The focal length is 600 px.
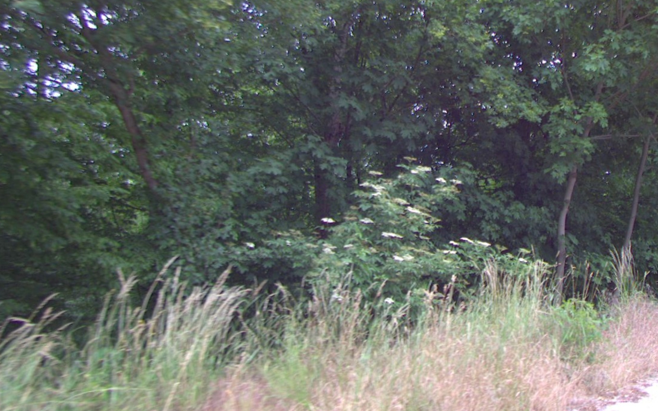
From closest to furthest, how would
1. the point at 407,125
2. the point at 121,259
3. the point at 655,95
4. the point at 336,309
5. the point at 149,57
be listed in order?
the point at 149,57
the point at 336,309
the point at 121,259
the point at 407,125
the point at 655,95

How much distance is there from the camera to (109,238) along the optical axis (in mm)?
7929

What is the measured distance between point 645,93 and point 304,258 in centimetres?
740

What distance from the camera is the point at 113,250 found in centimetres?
788

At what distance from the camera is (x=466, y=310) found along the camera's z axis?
22.0ft

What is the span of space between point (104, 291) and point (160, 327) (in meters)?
4.61

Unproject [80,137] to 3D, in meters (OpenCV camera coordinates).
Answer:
(-2.99, -0.79, 7.66)

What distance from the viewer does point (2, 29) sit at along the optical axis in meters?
4.22

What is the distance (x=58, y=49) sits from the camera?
519 cm

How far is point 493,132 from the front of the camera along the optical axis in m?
11.1

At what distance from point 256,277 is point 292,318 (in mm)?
1064

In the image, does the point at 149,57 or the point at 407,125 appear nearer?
the point at 149,57

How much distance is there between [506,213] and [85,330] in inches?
270

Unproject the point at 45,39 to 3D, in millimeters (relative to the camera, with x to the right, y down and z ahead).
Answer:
(-1884, -1073, 4289)

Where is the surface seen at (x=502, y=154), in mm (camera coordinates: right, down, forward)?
(3188, -911, 10685)

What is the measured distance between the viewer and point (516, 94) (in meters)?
8.70

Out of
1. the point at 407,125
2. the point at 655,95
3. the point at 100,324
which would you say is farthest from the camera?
the point at 655,95

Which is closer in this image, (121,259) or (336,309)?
(336,309)

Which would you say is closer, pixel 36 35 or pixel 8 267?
pixel 36 35

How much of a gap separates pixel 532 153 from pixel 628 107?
3982 millimetres

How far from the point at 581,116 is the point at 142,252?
1628 cm

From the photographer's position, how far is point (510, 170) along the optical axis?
36.7ft

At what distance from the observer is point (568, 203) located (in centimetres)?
1074
